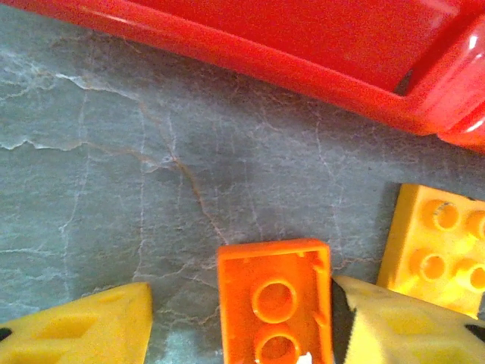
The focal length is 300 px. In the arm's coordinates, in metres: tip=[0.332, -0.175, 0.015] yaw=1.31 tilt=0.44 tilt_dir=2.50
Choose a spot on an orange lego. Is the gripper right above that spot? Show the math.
Orange lego: at (276, 303)
Where the gripper would land: (242, 293)
Gap right in the image ≈ 0.008 m
Gap up in the image ≈ 0.000 m
Image right, in the arm's axes = (cos(yaw), sin(yaw)) = (cos(1.31), sin(1.31)) = (0.258, 0.966)
Image up, in the arm's axes = (-sin(yaw), cos(yaw)) = (-0.966, 0.258)
Move = gap right * image right + gap up * image up = 0.008 * (0.258, 0.966) + 0.000 * (-0.966, 0.258) = (0.002, 0.008) m
New position = tip + move = (0.332, -0.175) + (0.002, 0.008) = (0.334, -0.167) m
Length of the move = sqrt(0.002^2 + 0.008^2) = 0.008 m
Lined up (within 0.02 m)? 0.008 < 0.02, so yes
